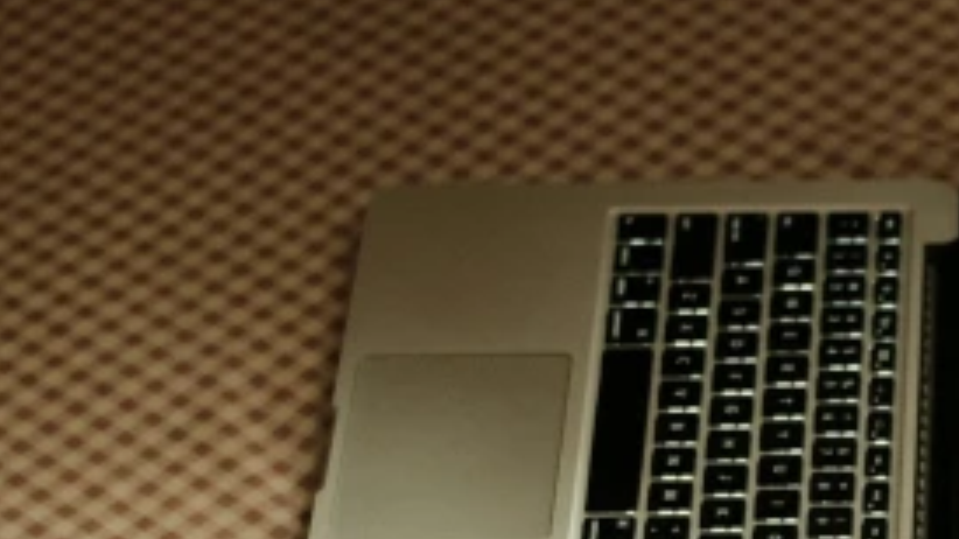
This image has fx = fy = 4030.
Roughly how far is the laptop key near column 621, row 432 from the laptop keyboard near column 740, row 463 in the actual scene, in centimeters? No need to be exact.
5cm

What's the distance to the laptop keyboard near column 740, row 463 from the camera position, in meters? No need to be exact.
1.43m

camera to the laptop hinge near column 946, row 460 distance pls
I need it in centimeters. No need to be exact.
143cm

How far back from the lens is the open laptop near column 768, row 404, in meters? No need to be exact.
1.45m

